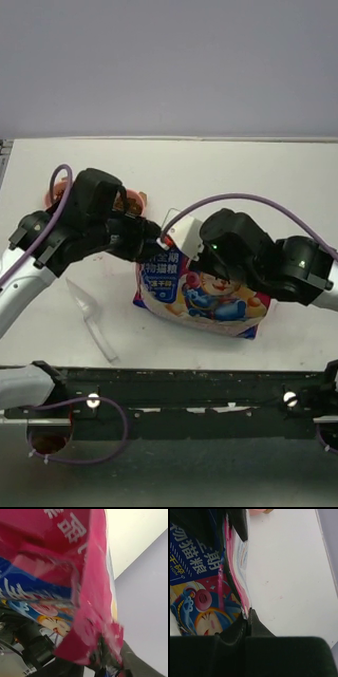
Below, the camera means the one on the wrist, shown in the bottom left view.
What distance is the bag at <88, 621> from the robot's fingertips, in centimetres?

6.6 centimetres

